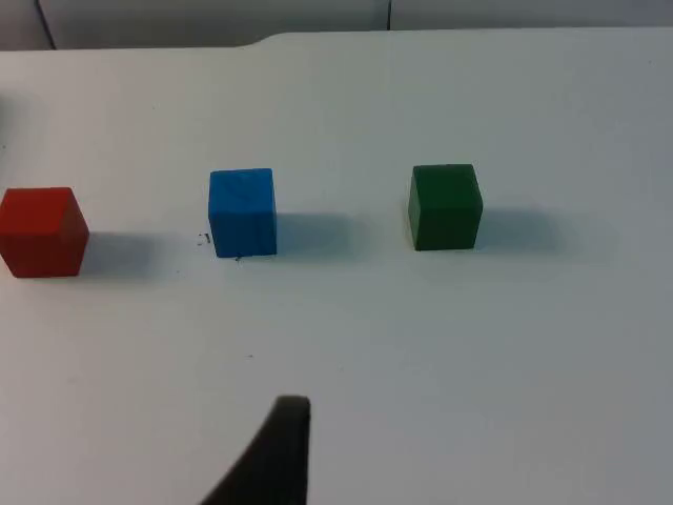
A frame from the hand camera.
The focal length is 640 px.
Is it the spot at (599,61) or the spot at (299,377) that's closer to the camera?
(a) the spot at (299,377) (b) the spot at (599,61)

(a) the spot at (299,377)

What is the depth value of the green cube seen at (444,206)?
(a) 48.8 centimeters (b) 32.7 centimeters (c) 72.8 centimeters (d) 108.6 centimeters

(a) 48.8 centimeters

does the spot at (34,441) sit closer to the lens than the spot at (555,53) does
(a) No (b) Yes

(b) Yes

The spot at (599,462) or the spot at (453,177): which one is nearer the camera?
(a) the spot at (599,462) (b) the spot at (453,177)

(a) the spot at (599,462)

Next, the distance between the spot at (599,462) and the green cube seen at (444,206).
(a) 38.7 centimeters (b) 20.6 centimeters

(b) 20.6 centimeters

